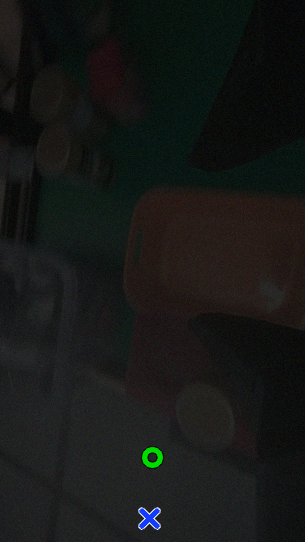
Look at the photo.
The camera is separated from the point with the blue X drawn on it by 138.5 cm.
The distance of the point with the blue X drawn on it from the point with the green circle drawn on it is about 32.9 cm.
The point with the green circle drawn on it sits 136.5 cm from the camera.
